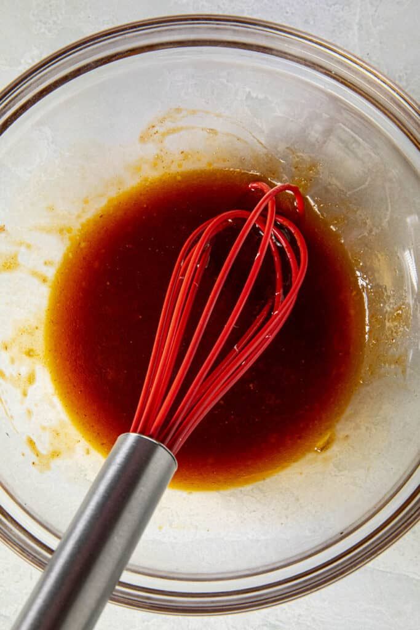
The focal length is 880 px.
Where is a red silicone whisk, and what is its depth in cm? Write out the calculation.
Location: (181, 308)
Edge pixels: (153, 437), (289, 185)
Size in the image = √((289 − 153)² + (437 − 185)²) = 286 px
True size ≈ 12.5 cm
Depth = focal length × true size / size in the image = 880 × 12.5 / 286 = 38.5 cm
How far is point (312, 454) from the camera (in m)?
0.412
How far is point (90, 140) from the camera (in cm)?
41.6
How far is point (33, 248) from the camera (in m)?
0.421
